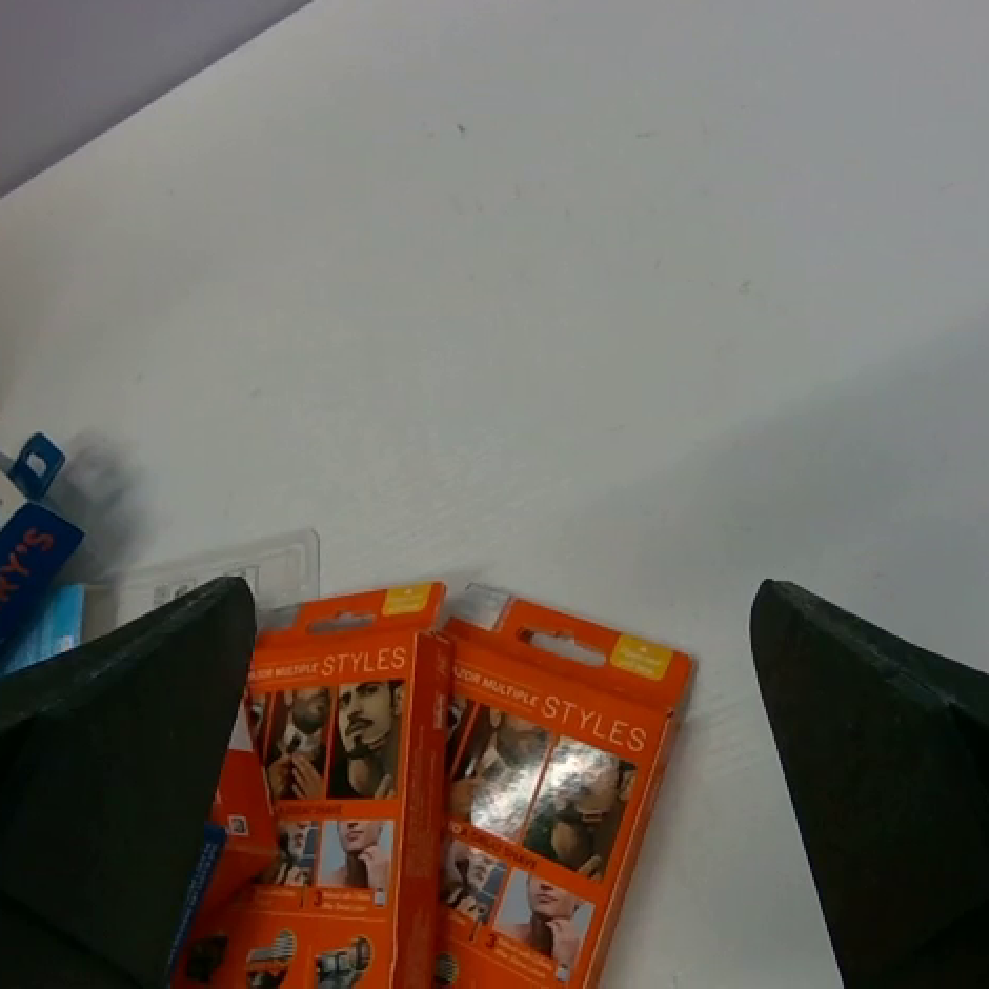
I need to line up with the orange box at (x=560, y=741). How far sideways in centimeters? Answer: right by 2.3
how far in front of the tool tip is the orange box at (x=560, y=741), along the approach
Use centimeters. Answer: 3.6
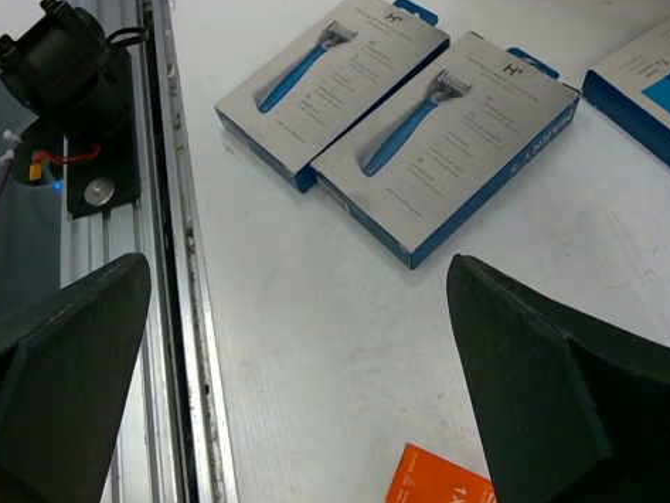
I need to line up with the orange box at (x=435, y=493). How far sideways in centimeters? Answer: right by 7.8
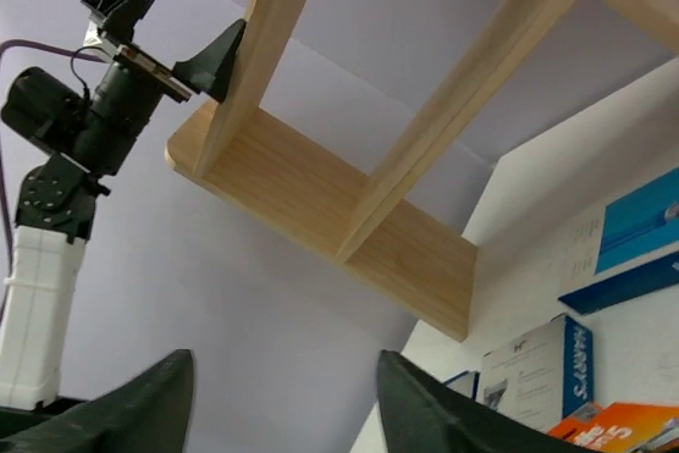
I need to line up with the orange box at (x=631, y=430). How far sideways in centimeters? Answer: right by 23.4
